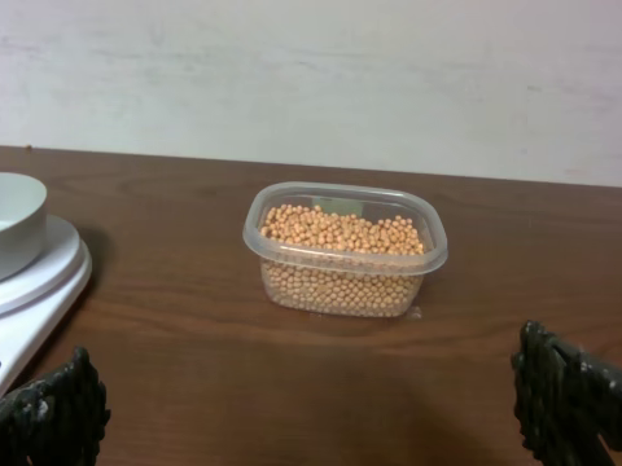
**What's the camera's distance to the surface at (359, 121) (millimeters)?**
579 mm

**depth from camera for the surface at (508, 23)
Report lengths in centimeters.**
51.3 cm

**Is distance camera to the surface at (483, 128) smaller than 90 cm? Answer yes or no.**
Yes

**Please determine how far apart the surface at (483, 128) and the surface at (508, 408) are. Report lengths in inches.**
15.9 in

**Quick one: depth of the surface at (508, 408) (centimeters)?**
28.8 cm

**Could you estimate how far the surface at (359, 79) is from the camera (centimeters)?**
55.0 cm

